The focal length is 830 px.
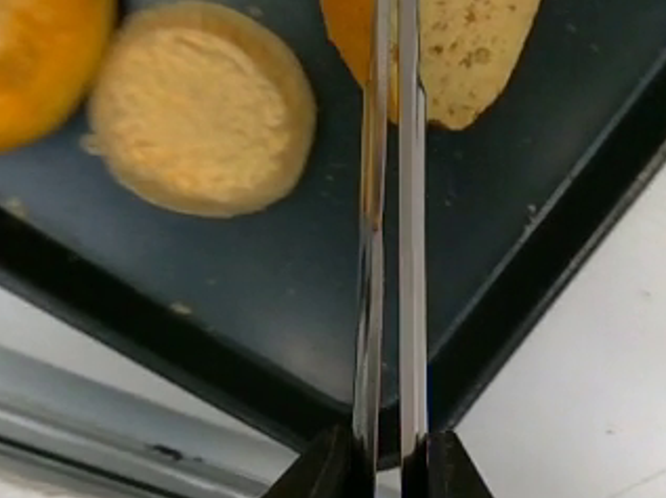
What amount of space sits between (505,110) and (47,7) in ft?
0.500

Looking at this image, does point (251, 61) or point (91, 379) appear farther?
point (91, 379)

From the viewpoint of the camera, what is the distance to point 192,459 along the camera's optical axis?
1.059 ft

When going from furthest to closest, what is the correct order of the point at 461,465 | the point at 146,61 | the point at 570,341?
the point at 570,341
the point at 146,61
the point at 461,465

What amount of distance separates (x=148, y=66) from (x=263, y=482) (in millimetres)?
168

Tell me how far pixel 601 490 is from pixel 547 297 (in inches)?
4.48

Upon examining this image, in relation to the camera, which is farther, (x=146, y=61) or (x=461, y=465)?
(x=146, y=61)

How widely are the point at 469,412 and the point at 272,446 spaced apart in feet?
0.267

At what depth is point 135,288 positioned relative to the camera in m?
0.301

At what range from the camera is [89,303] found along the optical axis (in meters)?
0.286

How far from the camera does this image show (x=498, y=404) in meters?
0.333

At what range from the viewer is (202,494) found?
328 millimetres

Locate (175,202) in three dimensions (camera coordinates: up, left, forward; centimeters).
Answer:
(1.4, 4.8, 26.6)

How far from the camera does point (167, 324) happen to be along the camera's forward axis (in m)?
0.300

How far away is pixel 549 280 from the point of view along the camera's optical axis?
0.299 metres

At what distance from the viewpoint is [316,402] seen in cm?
31.9

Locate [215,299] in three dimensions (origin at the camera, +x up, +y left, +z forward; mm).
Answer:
(-19, 42, 305)

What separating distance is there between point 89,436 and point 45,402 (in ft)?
0.067

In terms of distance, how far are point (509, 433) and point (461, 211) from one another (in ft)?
0.326

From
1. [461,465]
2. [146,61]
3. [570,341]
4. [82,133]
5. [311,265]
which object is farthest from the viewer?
[570,341]

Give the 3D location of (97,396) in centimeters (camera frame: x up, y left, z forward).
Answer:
(-5.5, 8.7, 31.2)

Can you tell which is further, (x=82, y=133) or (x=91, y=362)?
(x=91, y=362)

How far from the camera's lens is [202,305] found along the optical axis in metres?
0.306
